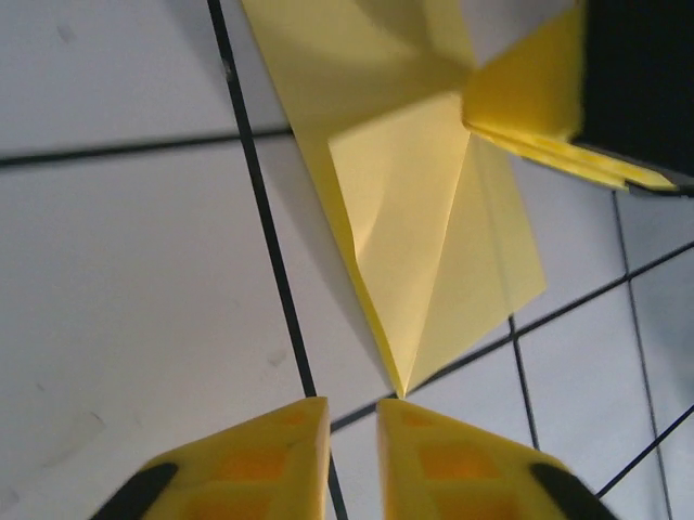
spatial distance the surface at 145,28 to the surface at 55,329 (cm) = 8.6
distance from the surface at 281,303 to the surface at 345,193 (cm) = 4.5
more distant of the surface at 345,193 / the surface at 55,329 = surface at 345,193
the surface at 645,308 distance from viewpoint (cm) = 24.9
direct distance the surface at 645,308–the surface at 673,167 (cm) = 18.2
camera-nearest of the surface at 673,167 and the surface at 281,303 = surface at 673,167
